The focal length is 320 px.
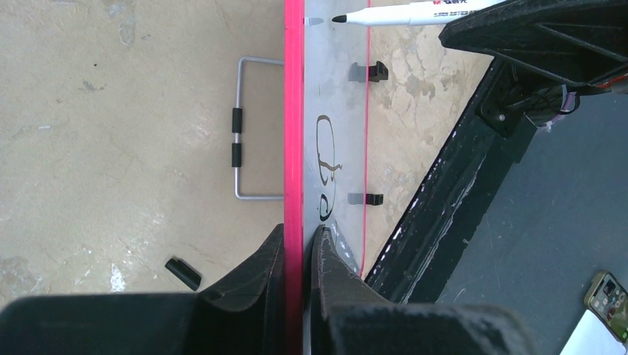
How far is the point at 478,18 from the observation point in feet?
0.466

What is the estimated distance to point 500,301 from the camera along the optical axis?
48.7cm

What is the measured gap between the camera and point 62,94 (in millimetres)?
288

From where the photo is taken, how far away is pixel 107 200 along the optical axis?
0.306 meters

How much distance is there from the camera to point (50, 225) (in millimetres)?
293

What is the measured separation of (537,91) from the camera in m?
0.446

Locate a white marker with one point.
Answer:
(415, 11)

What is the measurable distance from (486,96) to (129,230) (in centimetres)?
47.6

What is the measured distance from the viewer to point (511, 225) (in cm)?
48.2

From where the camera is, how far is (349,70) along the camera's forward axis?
0.208 metres

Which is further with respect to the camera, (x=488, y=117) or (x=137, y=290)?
(x=488, y=117)

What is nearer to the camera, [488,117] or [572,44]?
[572,44]

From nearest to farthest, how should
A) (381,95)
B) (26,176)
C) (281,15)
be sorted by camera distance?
(26,176)
(281,15)
(381,95)

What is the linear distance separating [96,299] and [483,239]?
1.682ft

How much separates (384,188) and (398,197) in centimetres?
2.3

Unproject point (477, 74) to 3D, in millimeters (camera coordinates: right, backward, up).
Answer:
(224, -446, 150)

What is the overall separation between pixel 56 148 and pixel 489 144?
516 millimetres

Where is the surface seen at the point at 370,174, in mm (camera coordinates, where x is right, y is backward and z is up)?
(65, -402, 8)

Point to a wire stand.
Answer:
(236, 155)

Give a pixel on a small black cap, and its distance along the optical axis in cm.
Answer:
(183, 273), 33.0 cm
